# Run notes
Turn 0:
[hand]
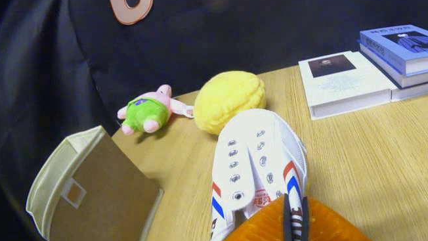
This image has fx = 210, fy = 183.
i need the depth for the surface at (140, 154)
579 millimeters.
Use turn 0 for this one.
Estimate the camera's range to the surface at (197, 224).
295 millimeters.
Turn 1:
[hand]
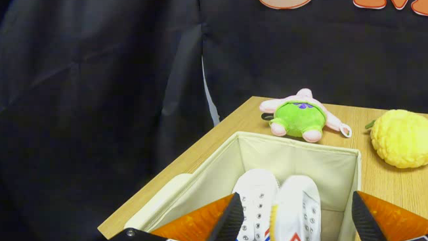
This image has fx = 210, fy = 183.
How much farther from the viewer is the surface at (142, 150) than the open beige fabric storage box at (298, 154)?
743 millimeters.
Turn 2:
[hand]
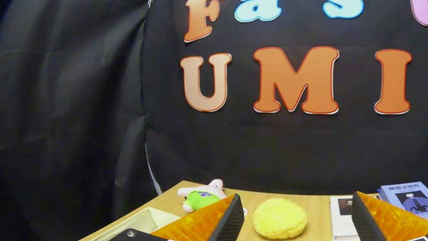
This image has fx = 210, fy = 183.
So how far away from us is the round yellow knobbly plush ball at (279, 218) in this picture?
505 millimeters.
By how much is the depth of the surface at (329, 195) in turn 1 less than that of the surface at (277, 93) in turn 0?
237 millimeters.
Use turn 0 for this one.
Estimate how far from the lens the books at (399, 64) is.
250 millimeters.
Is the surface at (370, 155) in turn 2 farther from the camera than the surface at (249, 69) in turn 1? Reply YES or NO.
NO.
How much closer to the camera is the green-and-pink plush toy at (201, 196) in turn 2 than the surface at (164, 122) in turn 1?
404 millimeters.
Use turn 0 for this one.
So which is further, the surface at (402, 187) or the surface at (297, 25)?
The surface at (297, 25).
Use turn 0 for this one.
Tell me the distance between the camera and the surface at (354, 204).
199 millimeters.
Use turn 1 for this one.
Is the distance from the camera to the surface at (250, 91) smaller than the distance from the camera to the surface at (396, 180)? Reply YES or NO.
NO.
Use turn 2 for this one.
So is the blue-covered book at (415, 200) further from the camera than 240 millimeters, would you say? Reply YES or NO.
YES.
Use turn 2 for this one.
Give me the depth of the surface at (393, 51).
584 millimeters.
